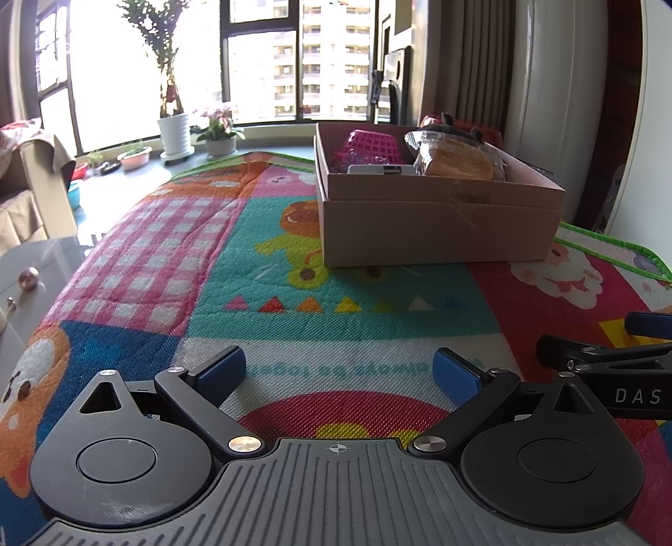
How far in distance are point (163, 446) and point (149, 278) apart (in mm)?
185

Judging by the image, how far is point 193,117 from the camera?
236.1cm

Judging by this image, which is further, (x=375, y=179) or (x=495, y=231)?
(x=495, y=231)

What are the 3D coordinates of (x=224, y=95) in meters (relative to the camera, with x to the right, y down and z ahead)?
(-1.069, -1.715, 2.471)

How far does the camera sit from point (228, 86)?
243.6 cm

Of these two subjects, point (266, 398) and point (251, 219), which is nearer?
point (266, 398)

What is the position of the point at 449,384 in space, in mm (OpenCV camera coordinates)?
(47, 45, 121)

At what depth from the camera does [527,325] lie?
17.9 cm

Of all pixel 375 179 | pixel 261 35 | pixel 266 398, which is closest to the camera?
pixel 266 398

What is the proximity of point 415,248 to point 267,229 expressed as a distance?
0.419 ft

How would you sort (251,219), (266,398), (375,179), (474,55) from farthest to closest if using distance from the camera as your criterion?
(474,55) > (251,219) > (375,179) > (266,398)

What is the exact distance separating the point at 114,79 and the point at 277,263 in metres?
3.618

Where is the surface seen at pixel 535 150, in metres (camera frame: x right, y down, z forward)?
(0.644, -0.412, 0.814)

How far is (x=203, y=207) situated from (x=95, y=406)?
0.891 ft

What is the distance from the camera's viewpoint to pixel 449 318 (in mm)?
185

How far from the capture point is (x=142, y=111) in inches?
95.83

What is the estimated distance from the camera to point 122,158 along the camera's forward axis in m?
2.370

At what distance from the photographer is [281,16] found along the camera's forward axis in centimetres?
204.0

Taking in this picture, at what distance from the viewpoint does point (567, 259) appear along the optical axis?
24.9cm

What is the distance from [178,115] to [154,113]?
69.5 cm

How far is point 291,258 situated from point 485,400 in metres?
0.181

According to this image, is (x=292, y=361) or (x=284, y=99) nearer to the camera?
(x=292, y=361)

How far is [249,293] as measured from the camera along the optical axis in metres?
0.201
